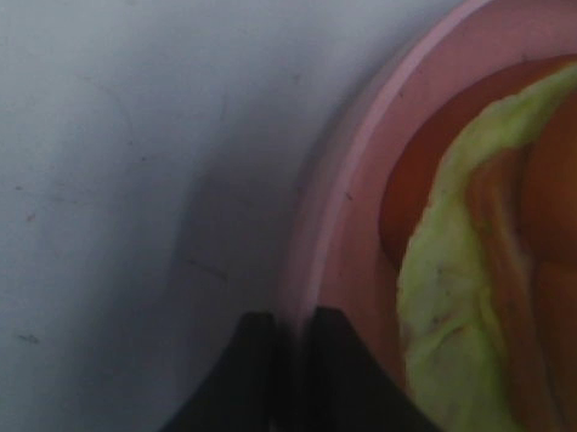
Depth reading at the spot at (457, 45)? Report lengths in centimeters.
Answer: ~15.0 cm
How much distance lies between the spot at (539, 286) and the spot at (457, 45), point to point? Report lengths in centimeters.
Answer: ~6.1 cm
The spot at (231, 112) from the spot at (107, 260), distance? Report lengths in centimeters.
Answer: ~4.7 cm
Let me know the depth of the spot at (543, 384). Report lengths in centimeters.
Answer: ~14.2 cm
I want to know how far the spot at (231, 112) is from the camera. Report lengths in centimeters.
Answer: ~15.2 cm
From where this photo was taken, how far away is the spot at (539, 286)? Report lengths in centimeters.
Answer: ~13.8 cm
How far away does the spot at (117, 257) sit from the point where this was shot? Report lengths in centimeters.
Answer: ~14.0 cm
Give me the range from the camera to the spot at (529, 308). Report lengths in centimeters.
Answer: ~13.9 cm
